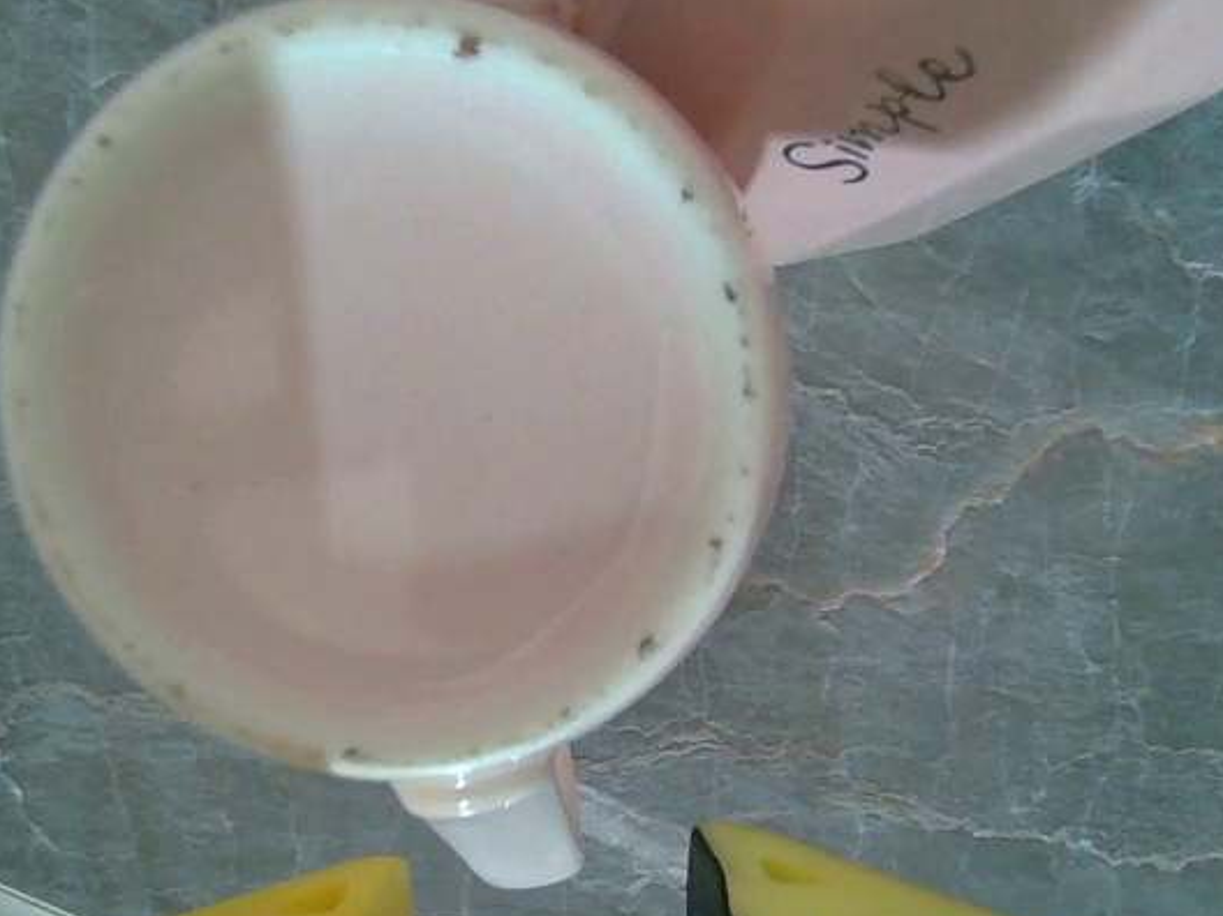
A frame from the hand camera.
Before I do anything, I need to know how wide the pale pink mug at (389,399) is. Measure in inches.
About 2.0 inches.
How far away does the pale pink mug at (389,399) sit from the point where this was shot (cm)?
About 6.1 centimeters.
